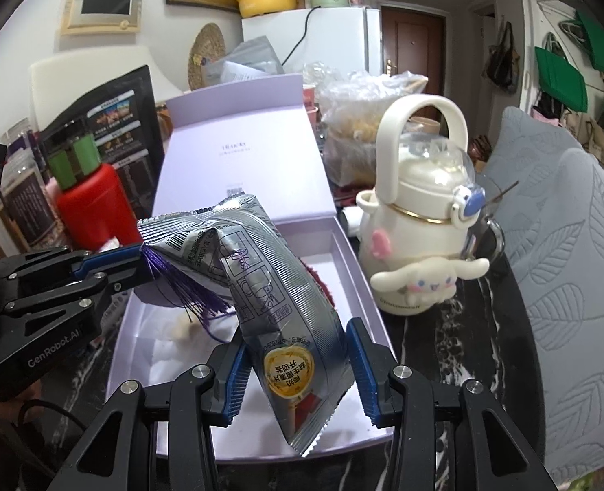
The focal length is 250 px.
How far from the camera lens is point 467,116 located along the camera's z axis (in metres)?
2.183

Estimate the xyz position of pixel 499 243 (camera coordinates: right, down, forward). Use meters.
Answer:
(0.204, -0.005, 0.201)

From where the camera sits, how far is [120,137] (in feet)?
0.922

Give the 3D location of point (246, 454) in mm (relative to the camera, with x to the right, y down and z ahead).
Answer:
(-44, 162, 141)

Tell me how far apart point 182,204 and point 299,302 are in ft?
0.810

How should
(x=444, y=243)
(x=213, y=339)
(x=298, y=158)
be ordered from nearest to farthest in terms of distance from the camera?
(x=444, y=243) → (x=213, y=339) → (x=298, y=158)

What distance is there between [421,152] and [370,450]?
22.7 centimetres

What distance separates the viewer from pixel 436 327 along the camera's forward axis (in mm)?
220

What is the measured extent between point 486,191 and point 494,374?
19.3 cm

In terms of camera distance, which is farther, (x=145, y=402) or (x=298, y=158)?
(x=298, y=158)

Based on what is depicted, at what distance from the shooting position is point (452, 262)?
0.162 metres

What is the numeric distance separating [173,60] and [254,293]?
794mm

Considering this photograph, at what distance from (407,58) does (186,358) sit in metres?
3.931

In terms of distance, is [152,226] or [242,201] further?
[242,201]

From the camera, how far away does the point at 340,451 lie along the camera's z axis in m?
0.133

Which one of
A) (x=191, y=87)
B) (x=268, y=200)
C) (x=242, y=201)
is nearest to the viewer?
(x=242, y=201)

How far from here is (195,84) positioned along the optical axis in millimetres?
476

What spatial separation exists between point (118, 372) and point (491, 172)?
0.967m

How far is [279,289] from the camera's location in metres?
0.090

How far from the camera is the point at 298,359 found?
0.280 ft

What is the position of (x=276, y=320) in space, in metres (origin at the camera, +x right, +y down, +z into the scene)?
(-0.009, 0.026, 0.084)

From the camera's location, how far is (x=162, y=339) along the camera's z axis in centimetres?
22.2

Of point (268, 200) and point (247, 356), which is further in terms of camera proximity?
point (268, 200)
